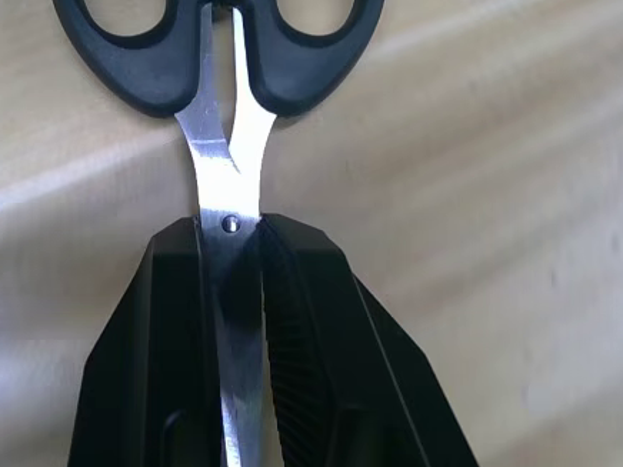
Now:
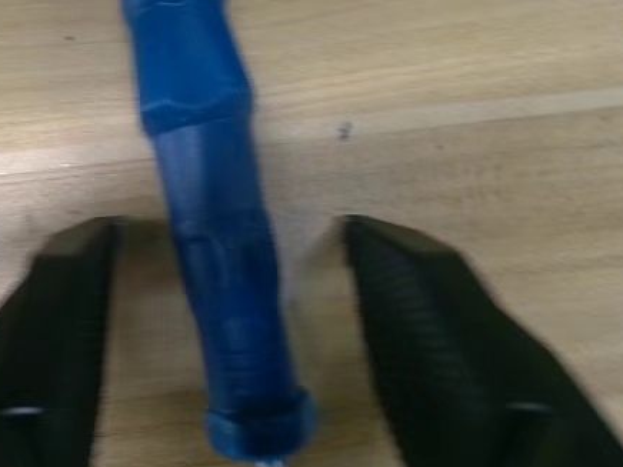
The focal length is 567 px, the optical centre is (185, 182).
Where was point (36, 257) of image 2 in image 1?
on the gripper
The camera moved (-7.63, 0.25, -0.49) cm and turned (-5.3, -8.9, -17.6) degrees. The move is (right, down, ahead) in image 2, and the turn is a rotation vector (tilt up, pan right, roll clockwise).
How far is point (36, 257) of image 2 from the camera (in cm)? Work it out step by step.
In image 1: it moves with the camera, so can't triangulate
Depth by eye ≈ 9.2 cm
